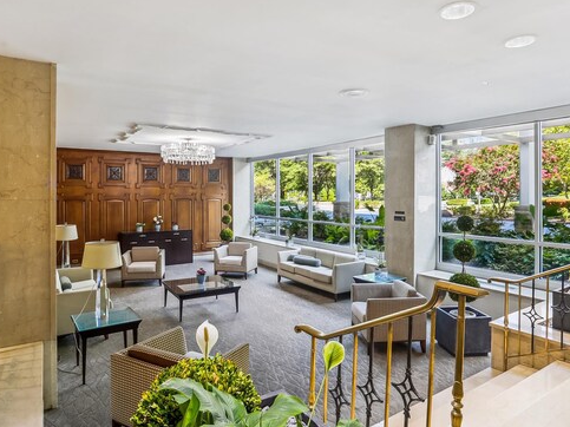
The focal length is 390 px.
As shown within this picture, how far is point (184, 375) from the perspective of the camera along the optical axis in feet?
4.37

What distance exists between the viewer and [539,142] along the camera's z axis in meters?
4.86

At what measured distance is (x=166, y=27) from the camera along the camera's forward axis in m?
2.49

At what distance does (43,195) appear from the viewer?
120 inches

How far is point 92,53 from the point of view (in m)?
2.95

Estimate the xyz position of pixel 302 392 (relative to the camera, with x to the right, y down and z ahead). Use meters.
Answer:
(0.16, 1.60, 3.49)

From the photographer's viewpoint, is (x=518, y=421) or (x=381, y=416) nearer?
(x=518, y=421)

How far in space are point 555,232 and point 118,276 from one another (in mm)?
7630

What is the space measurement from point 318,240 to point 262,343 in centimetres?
435

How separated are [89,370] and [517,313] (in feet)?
15.0

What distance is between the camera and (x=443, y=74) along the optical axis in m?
3.39

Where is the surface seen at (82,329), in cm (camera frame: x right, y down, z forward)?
(-194, 111, 374)

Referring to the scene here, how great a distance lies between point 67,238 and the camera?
6795 millimetres

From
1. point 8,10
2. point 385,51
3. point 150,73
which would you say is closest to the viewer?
point 8,10

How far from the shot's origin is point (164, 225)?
32.7 feet

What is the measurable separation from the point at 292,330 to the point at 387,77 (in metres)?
3.23

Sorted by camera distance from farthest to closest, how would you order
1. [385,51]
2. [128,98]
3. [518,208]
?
[518,208] → [128,98] → [385,51]

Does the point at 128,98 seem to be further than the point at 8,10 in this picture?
Yes

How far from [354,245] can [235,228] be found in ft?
14.3

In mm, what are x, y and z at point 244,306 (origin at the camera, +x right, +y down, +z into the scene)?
(-623, 1440, 6067)

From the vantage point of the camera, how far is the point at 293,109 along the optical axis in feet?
16.0

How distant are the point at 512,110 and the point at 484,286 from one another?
2.30 m

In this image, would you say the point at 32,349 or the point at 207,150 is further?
the point at 207,150
